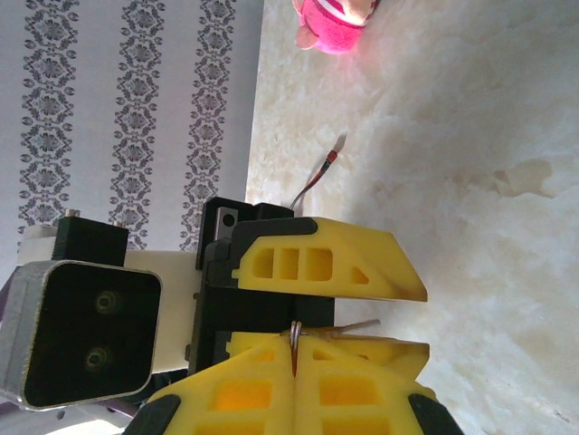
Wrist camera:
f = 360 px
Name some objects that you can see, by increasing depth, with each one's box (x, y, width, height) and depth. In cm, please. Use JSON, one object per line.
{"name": "pink plush toy", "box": [293, 0, 86, 54], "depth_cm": 38.0}
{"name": "red black wire", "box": [290, 150, 48, 59], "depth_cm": 44.7}

